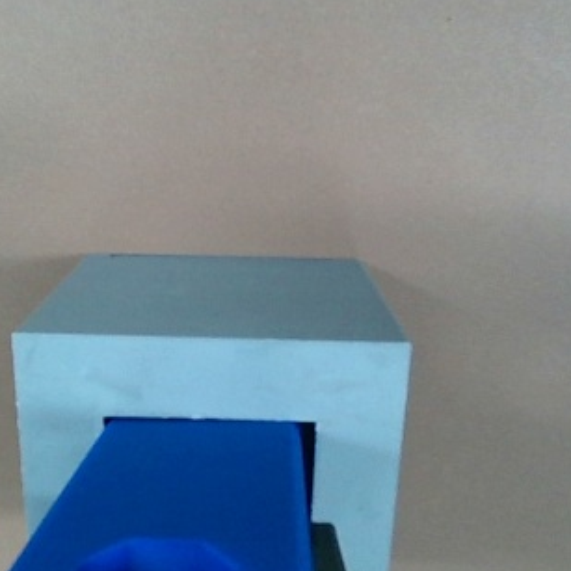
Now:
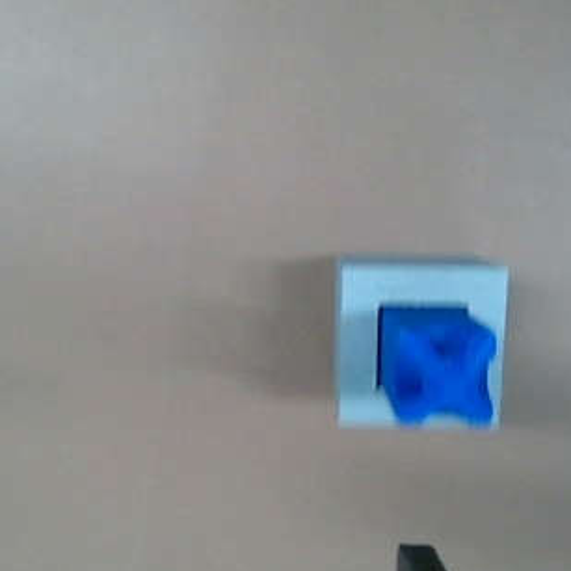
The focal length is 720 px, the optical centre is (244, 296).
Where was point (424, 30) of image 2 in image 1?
out of view
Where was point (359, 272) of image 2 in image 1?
[57, 346]
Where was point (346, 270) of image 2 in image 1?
[26, 341]
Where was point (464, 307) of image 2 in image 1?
[304, 423]
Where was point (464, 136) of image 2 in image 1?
[343, 19]
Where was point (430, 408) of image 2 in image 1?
out of view
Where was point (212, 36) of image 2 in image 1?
out of view
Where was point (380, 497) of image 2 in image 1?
out of view
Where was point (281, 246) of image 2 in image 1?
out of view
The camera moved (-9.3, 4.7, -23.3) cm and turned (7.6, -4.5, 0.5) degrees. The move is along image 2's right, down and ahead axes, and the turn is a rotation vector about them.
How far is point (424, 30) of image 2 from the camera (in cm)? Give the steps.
Match in image 1: out of view, so can't triangulate
Depth by eye ≈ 44.9 cm
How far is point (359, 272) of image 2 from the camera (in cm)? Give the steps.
Match in image 1: (57, 346)
Lens distortion: small
With the camera's turn undone = (57, 346) rotated by (-7.6, 4.5, -0.5) degrees = (114, 443)
Shift in x = 114 - 359 = -245 px
Pixels from centre = 114 - 244 = -130 px
Depth = (focal length · move right - pixels from centre · move ahead) / shift = (720 · (-9.3) - (-130) · (-23.3)) / (-245) = (-6696 - 3029) / (-245) = -9725 / (-245) = 39.7 cm
